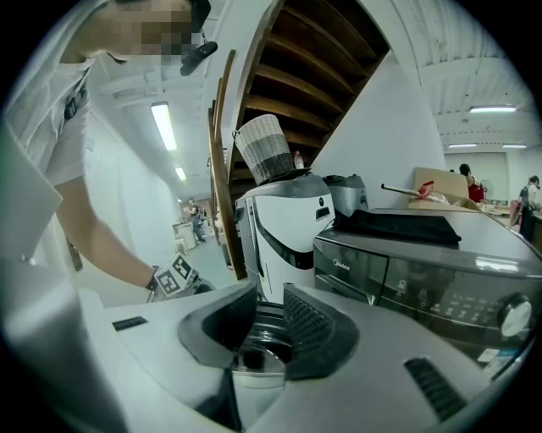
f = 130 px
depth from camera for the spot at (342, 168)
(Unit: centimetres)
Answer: Depth: 150.7 centimetres.
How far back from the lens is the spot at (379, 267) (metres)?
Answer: That's 0.192 metres.
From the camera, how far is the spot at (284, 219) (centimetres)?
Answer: 66.1 centimetres.
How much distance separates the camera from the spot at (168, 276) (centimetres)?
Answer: I'd estimate 24.0 centimetres.
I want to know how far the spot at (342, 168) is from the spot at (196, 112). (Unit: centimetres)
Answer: Somewhere around 231.6 centimetres.
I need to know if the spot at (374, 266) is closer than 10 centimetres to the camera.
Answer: No
